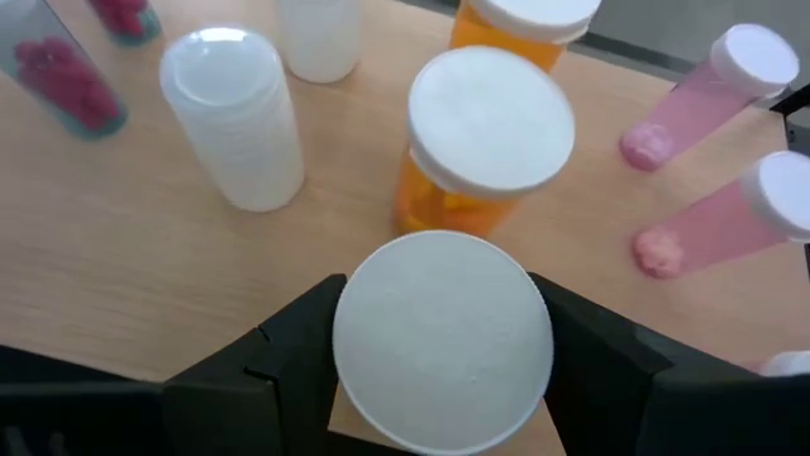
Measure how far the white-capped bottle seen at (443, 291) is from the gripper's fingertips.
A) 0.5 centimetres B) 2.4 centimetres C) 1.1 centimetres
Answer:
B) 2.4 centimetres
